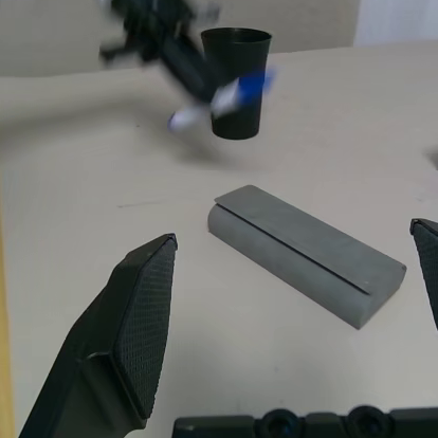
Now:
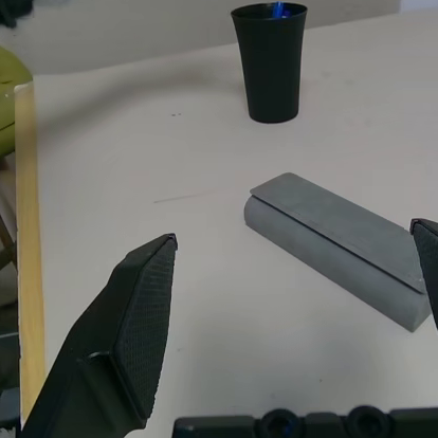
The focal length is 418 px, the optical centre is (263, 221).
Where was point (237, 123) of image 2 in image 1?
[199, 137]
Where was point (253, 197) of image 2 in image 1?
[217, 205]
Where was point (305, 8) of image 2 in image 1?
[269, 36]
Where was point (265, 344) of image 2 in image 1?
[226, 339]
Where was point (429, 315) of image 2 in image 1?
[375, 313]
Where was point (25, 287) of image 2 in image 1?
out of view
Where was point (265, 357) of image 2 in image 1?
[226, 350]
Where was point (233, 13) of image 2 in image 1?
[202, 34]
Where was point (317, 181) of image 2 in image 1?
[276, 195]
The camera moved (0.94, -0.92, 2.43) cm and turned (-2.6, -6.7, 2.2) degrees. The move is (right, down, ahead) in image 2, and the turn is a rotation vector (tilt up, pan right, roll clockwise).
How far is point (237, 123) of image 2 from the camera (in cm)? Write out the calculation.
Match in image 1: (199, 137)
Lens distortion: small
Without the rotation = (199, 137) rotated by (2.6, 6.7, -2.2) degrees = (244, 120)
Parallax in x = 244 − 237 = 7 px, too small to triangulate
Estimated depth ≈ 50.5 cm
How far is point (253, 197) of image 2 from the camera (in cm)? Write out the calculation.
Match in image 1: (217, 205)
Lens distortion: small
Without the rotation = (217, 205) rotated by (2.6, 6.7, -2.2) degrees = (265, 187)
Parallax in x = 265 − 253 = 12 px
Pixels from centre = 265 − 263 = 2 px
Depth = (focal length × move right − pixels from centre × move ahead) / parallax = (418 × 0.94 − 2 × 2.43) / 12 = (392.92 − 4.86) / 12 = 388.06 / 12 = 32.3 cm
